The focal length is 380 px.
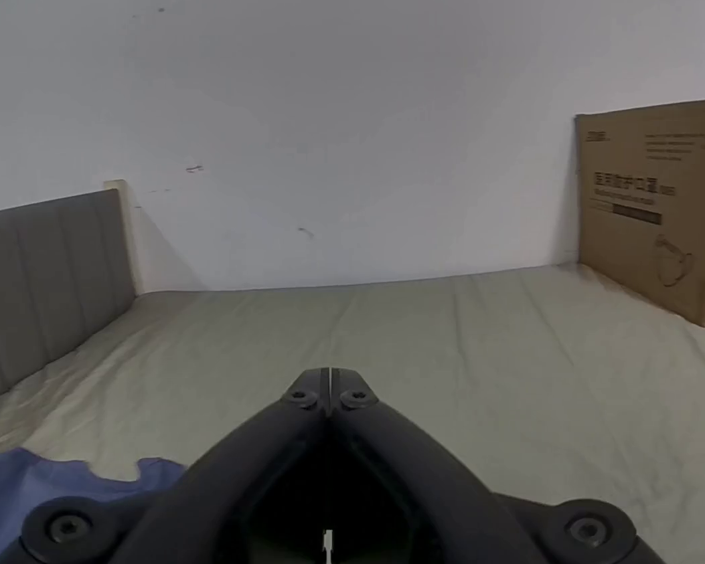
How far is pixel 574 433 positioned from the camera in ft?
1.520

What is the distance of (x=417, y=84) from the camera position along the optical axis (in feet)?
3.266

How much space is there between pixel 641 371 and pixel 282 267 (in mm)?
981

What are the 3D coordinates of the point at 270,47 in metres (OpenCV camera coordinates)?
(-0.238, -0.681, 0.949)

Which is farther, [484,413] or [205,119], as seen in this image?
[205,119]

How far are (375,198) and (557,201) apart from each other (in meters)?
0.608

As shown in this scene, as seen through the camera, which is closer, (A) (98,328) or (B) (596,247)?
(A) (98,328)

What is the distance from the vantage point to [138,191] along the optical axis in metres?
1.078

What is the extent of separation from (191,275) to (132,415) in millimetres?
693

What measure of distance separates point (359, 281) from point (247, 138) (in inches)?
21.97

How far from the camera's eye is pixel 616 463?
390mm

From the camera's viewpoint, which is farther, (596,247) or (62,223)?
(596,247)

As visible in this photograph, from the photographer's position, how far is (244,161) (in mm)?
1061

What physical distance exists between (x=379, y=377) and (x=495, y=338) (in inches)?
10.52

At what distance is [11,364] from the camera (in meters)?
0.562

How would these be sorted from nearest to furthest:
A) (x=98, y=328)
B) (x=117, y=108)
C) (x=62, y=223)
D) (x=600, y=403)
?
(x=600, y=403) < (x=62, y=223) < (x=98, y=328) < (x=117, y=108)

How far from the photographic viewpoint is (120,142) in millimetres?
1023

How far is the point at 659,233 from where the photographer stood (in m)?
0.766

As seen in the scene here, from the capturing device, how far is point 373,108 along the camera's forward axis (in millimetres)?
1018

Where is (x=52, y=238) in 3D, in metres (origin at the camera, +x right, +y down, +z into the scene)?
(-0.706, -0.070, 0.712)

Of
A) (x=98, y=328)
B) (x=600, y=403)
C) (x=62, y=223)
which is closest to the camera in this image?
(x=600, y=403)

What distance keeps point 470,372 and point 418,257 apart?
56.3 centimetres

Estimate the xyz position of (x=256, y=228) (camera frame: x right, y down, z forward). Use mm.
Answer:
(-295, -159, 1128)
